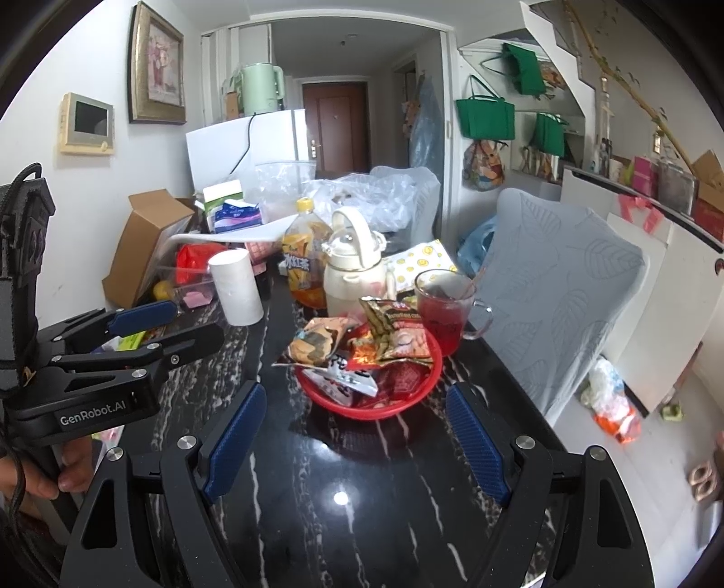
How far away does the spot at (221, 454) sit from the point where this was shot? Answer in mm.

74 mm, roughly.

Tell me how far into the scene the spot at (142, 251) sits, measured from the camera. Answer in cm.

Estimated at 45.6 cm.

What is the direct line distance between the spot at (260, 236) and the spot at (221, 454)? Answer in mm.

Somewhere around 520 mm.

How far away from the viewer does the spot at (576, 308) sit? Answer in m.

Roughly 0.436 m.

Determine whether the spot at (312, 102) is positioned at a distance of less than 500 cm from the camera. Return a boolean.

true

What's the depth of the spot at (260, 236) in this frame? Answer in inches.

Around 20.9 in.

